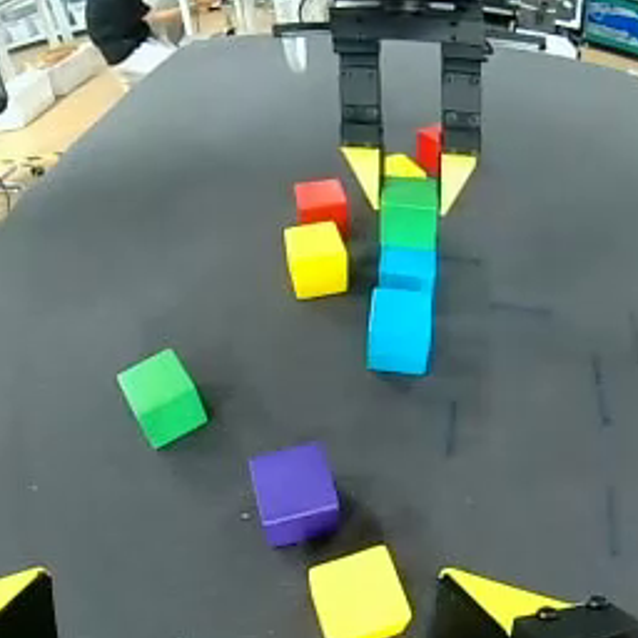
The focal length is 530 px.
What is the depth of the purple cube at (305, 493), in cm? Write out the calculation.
Real span ~ 3.0 cm
Endpoints: (258, 503), (334, 488)
Apparent span = sqrt((334 - 258)**2 + (503 - 488)**2) = 77 px
Distance = focal length * real span / apparent span = 530 * 3.0 / 77 = 20.6 cm
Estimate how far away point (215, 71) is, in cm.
55.8
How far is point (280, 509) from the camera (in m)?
0.196
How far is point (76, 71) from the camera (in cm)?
272.1
